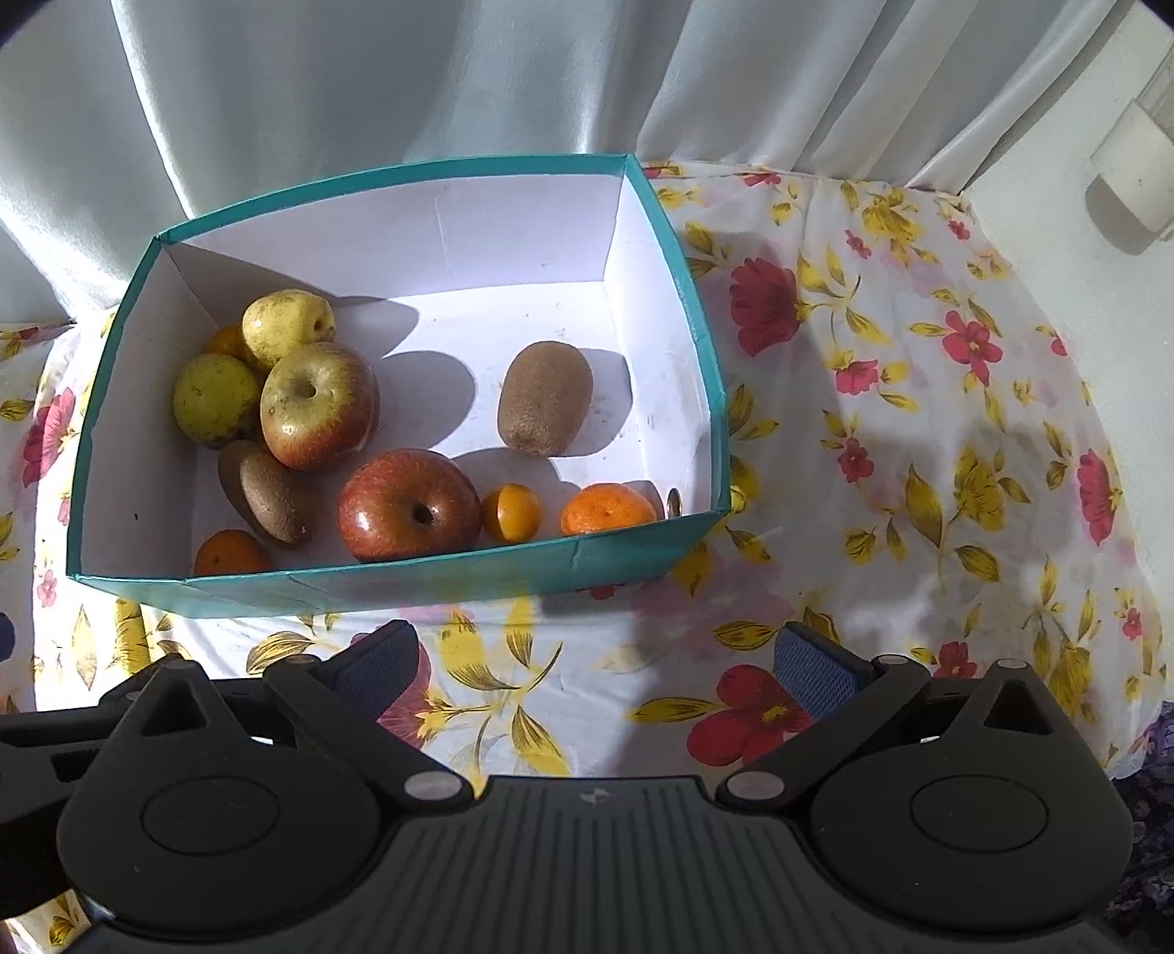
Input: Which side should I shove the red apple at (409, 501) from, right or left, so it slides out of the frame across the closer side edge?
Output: Right.
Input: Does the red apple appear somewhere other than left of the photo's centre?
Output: No.
